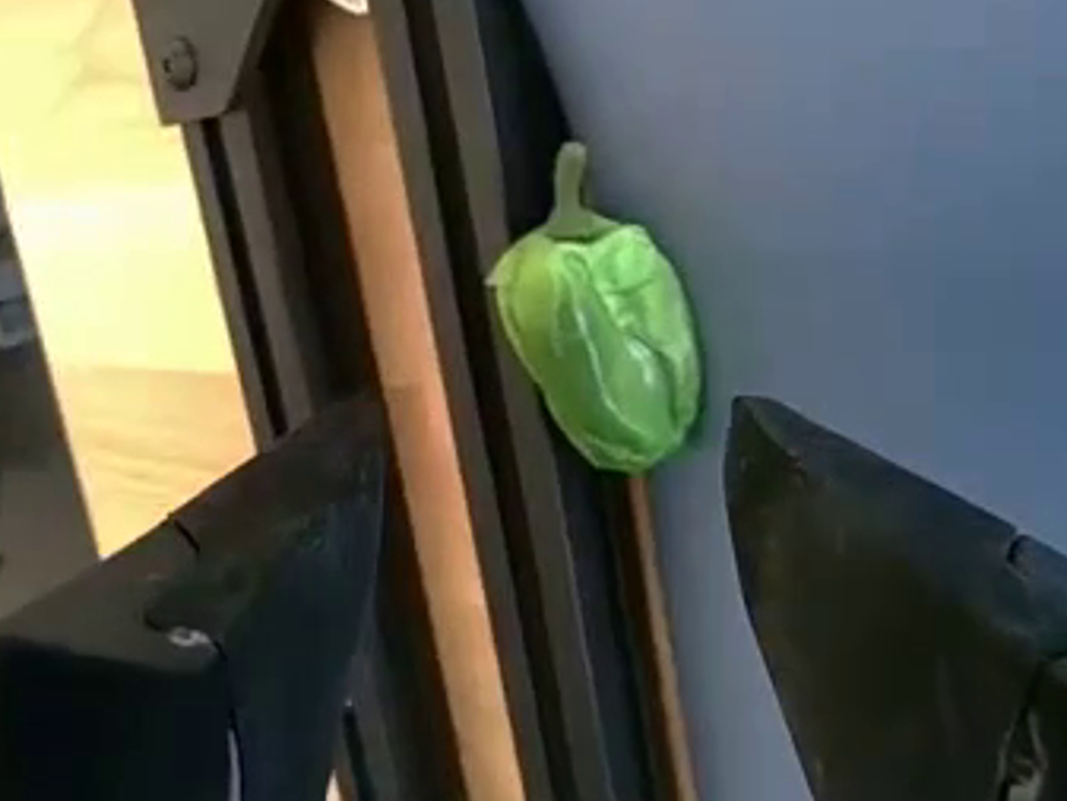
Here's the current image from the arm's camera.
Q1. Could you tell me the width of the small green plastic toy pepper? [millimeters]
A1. ~24 mm

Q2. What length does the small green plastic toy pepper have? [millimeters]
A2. ~37 mm

